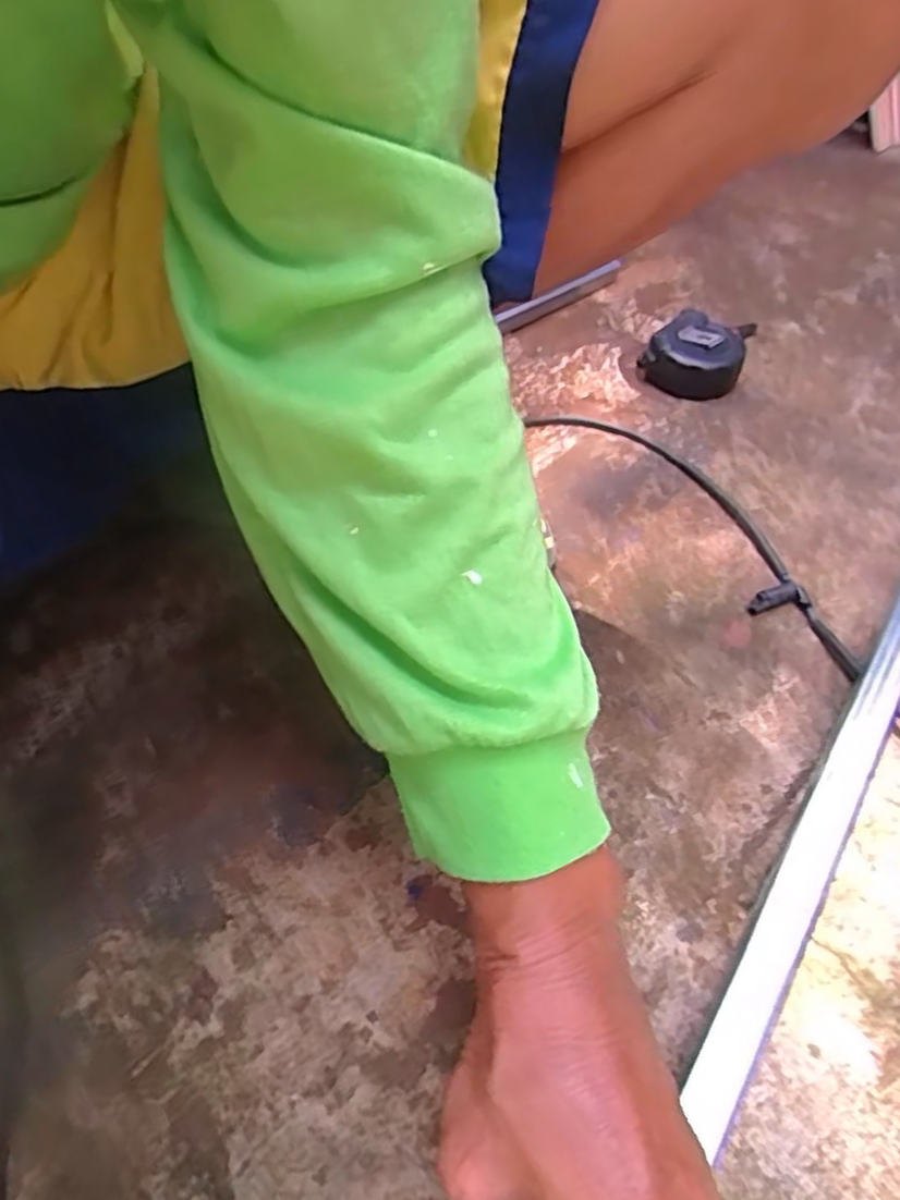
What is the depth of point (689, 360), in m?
0.64
